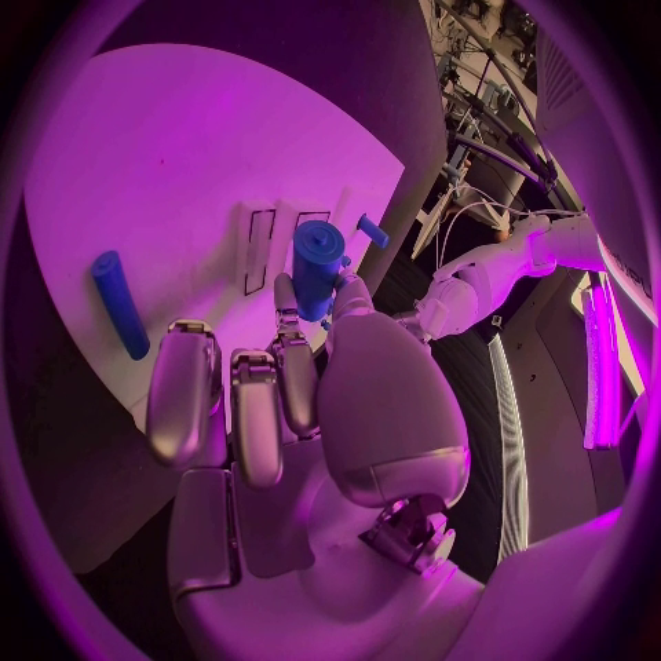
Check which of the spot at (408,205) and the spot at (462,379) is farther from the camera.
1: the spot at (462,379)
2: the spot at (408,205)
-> 1: the spot at (462,379)
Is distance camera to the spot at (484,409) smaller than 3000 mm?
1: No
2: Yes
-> 2: Yes
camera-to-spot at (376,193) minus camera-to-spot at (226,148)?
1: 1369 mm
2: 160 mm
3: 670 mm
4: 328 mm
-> 2: 160 mm
